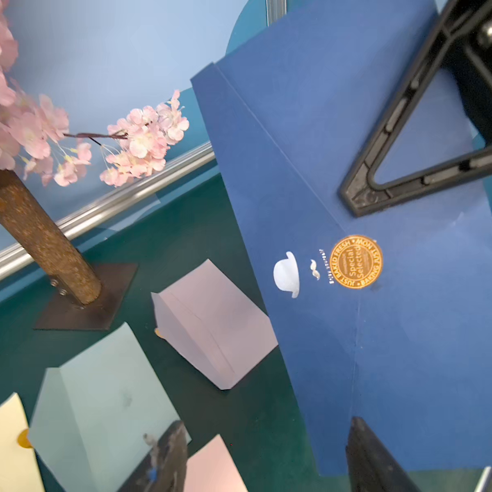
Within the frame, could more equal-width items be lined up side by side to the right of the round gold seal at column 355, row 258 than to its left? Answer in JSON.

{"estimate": "no"}

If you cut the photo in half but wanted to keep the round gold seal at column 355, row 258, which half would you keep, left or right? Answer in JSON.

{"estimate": "right"}

